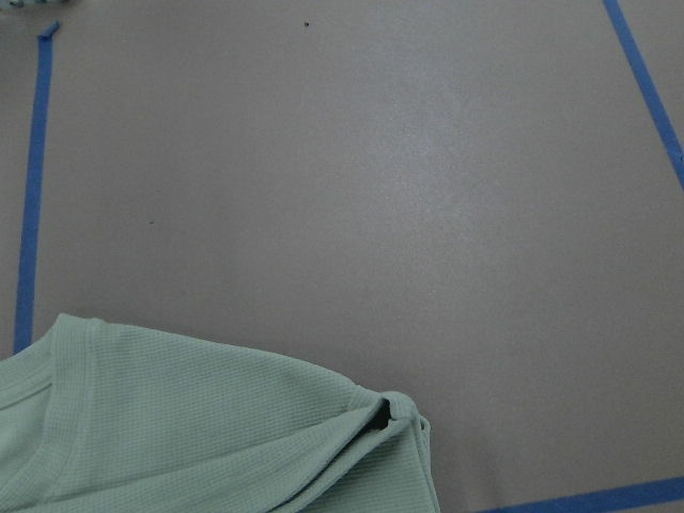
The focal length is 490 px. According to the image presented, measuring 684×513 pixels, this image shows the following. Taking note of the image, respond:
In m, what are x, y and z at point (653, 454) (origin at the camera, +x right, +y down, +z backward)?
(0.155, 0.100, -0.246)

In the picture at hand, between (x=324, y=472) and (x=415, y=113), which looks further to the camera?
(x=415, y=113)

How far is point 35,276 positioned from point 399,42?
0.905 ft

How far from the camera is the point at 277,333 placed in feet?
0.895

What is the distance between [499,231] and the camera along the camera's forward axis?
0.290 meters

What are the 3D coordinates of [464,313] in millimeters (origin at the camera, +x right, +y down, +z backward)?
(67, 33, -274)

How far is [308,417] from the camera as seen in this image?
0.257 meters

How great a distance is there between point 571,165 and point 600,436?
6.20 inches

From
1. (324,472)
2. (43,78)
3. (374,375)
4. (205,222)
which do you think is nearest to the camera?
(324,472)

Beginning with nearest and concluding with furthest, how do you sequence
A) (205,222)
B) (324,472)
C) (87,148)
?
(324,472) → (205,222) → (87,148)

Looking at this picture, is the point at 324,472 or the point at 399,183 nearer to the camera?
the point at 324,472

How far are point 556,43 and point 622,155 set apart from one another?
0.093 m

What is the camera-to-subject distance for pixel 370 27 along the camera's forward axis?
34.6cm

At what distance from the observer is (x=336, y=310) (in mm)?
276

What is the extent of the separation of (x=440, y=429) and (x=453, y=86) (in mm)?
215

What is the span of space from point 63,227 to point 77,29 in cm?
15.7

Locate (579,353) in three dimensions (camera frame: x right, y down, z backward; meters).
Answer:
(0.127, 0.053, -0.265)

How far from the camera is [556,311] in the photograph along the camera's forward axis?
0.273m

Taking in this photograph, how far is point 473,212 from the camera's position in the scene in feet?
0.968

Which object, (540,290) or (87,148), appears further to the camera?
(87,148)

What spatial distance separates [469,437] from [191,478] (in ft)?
0.465

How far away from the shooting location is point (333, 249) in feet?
0.949

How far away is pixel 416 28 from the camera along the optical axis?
34.5 cm
